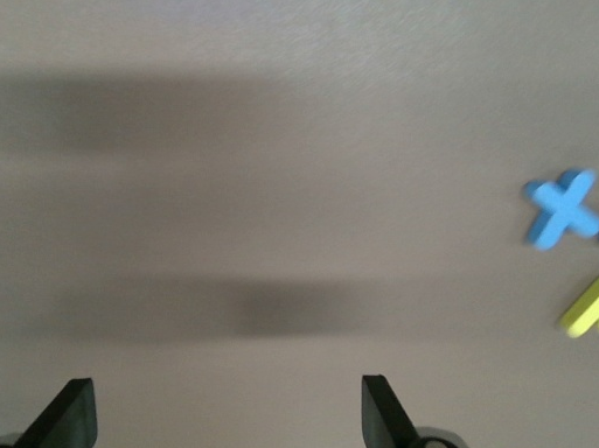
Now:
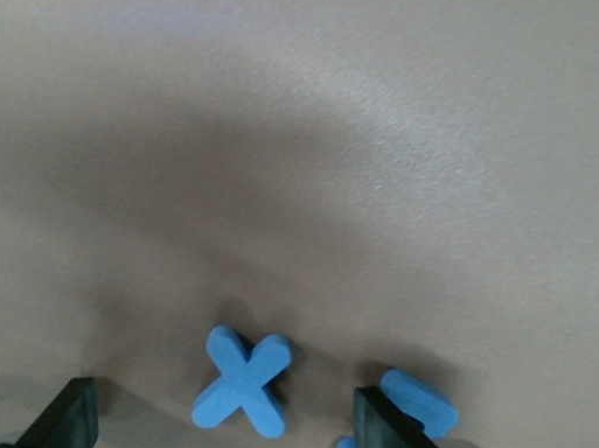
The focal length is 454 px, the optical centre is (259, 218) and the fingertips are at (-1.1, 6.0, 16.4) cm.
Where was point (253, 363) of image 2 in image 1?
[568, 193]
